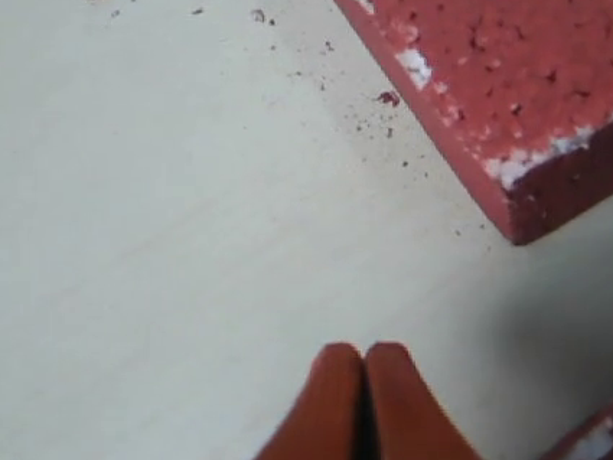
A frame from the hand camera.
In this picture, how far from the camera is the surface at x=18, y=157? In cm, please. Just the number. 21.0
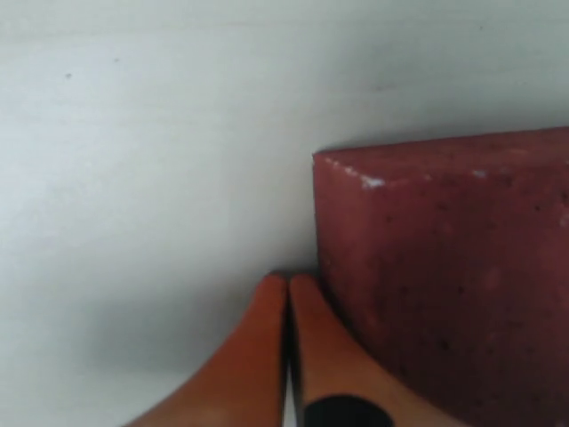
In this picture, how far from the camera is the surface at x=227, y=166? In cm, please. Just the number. 11.7
